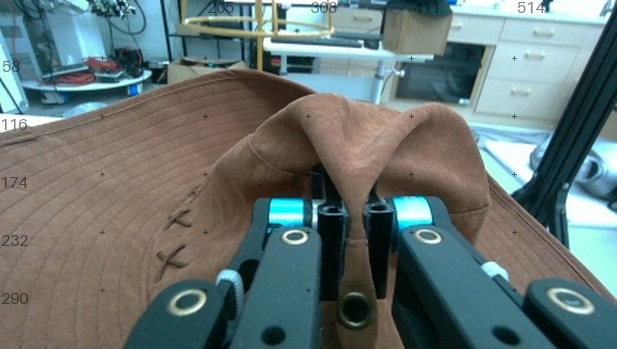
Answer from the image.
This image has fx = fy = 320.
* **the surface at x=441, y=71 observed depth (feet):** 8.4
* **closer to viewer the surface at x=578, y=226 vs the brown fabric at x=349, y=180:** brown fabric at x=349, y=180
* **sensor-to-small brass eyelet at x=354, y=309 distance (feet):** 0.3
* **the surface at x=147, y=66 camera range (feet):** 9.7
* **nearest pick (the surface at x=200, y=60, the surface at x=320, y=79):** surface at x=320, y=79
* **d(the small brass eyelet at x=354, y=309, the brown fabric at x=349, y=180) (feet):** 0.1
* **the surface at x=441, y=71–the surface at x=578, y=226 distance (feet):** 5.1
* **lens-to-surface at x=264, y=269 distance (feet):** 0.2
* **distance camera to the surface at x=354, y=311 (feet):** 0.3
